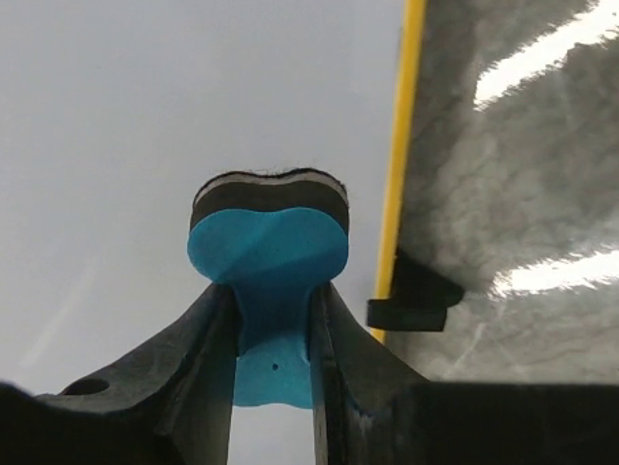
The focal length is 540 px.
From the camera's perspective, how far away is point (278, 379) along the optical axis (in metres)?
0.146

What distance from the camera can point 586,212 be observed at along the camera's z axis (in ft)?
0.564

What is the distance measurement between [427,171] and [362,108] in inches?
1.87

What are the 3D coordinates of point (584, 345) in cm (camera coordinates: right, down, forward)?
(9.6, 3.9, 19.1)

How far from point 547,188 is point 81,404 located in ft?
0.523

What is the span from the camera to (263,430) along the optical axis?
281mm

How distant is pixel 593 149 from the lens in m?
0.163

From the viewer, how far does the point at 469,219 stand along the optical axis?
0.206 metres

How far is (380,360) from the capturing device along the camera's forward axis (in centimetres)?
8.9

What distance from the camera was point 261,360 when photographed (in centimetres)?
14.3

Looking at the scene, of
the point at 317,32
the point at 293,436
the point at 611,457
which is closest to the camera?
the point at 611,457

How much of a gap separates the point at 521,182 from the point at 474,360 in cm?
8.5

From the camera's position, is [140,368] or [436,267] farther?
[436,267]

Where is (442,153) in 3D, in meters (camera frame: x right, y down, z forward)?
(0.050, -0.030, 0.204)

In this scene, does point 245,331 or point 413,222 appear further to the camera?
point 413,222

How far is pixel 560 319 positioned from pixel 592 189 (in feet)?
0.167

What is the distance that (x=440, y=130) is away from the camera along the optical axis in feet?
0.657

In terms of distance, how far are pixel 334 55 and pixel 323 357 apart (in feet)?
0.352

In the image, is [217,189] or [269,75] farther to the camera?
[269,75]

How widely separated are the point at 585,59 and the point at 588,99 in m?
0.012

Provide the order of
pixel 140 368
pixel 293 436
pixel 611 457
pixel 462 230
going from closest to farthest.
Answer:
pixel 611 457 < pixel 140 368 < pixel 462 230 < pixel 293 436

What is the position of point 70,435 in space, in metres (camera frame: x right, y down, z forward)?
(-0.019, 0.016, 0.042)

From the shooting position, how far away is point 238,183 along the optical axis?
0.126 m
